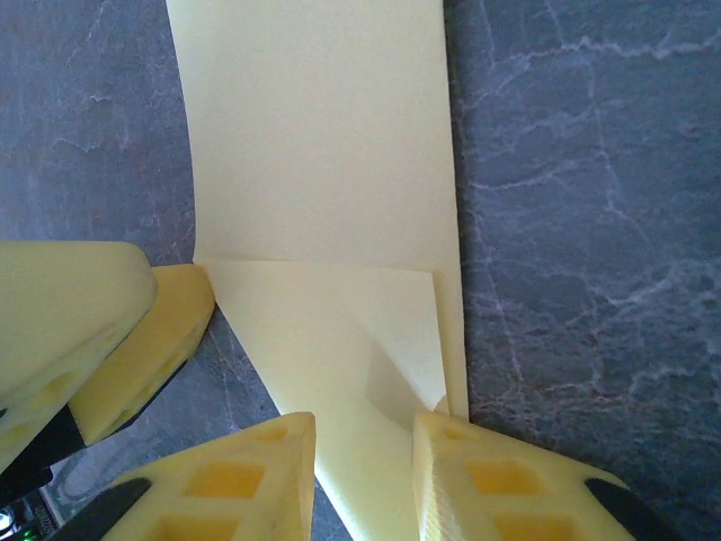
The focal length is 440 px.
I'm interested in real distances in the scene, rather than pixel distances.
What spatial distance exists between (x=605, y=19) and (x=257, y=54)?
0.273 feet

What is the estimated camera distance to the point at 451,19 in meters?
0.078

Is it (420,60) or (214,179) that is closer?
(420,60)

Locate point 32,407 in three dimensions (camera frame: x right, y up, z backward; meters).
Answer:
(-0.067, -0.028, -0.088)

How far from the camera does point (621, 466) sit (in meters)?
0.069

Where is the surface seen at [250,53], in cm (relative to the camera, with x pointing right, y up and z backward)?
(-3.0, 5.6, -11.6)

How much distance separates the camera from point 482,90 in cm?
7.6

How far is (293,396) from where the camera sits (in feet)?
0.397

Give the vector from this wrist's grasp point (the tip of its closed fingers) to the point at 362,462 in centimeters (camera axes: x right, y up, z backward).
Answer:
(-0.1, -1.2, -1.2)

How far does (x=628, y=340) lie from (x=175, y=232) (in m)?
0.142

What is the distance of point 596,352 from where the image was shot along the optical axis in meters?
0.069

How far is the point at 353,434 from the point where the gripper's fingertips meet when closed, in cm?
1.4

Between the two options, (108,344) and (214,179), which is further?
(214,179)

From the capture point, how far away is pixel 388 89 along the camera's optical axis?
0.289 feet

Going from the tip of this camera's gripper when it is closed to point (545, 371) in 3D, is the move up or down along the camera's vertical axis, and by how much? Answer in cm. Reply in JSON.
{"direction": "up", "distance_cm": 1.7}

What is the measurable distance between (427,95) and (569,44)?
0.025 metres

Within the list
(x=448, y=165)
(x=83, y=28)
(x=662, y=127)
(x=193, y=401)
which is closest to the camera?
(x=662, y=127)

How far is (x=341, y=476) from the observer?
0.362ft

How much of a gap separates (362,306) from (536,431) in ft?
0.141

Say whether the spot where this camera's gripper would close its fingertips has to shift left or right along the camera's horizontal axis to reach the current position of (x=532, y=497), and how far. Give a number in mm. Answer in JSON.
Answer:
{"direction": "right", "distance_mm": 22}

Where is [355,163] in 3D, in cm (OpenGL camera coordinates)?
(-0.2, 2.2, -9.6)

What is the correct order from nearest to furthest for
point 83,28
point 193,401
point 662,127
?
1. point 662,127
2. point 193,401
3. point 83,28

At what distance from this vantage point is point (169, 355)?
0.449 feet

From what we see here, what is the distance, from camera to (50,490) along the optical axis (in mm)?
356

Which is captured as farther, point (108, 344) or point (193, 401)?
point (193, 401)

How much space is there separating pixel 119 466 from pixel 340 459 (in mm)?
182

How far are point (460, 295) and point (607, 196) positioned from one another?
3.0cm
